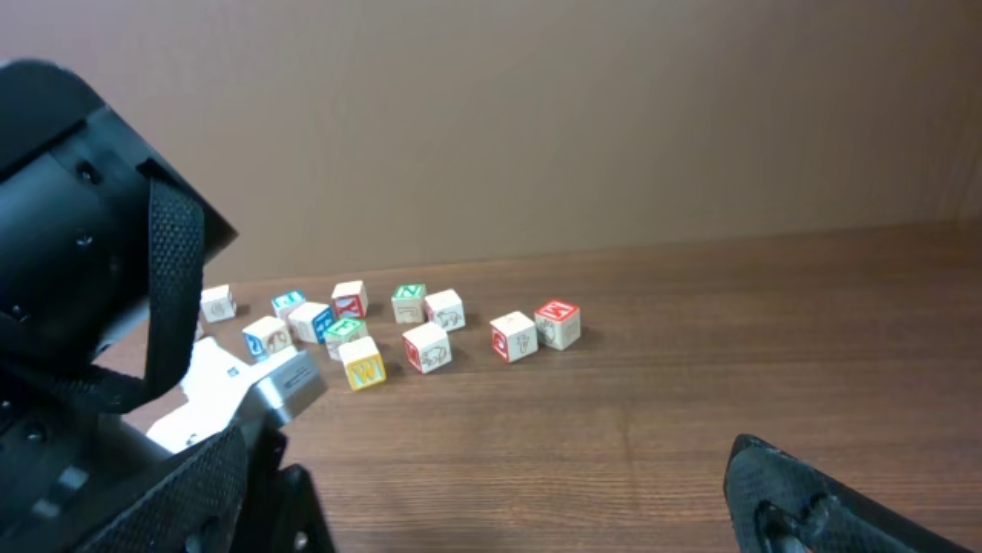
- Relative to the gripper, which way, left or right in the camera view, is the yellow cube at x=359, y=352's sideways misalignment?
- left
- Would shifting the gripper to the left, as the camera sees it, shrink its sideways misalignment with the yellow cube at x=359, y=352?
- yes
